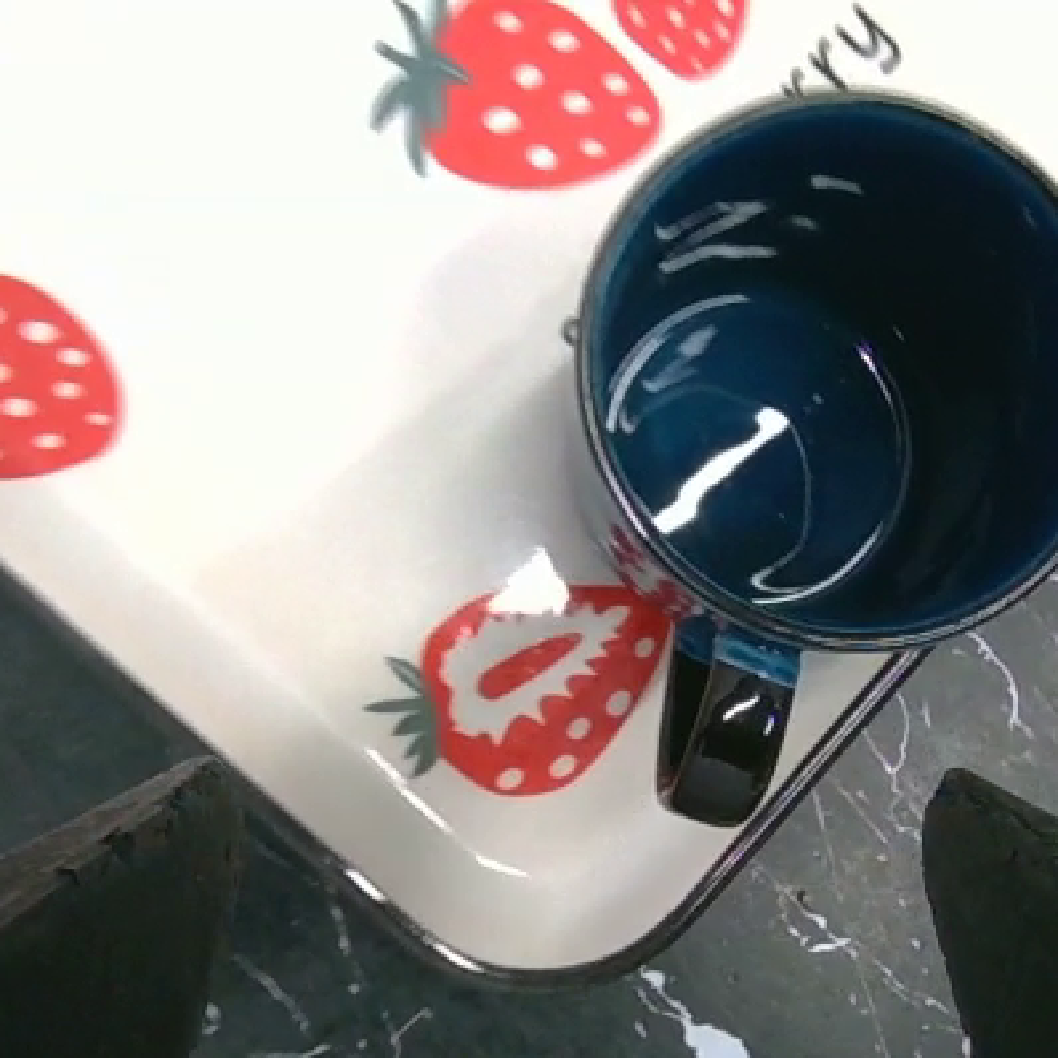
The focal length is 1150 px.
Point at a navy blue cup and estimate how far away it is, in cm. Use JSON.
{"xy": [854, 325], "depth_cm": 25.3}
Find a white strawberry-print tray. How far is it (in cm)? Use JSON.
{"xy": [150, 280], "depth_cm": 25.4}
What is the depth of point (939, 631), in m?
0.18
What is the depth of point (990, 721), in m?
0.27
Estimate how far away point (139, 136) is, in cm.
25.4
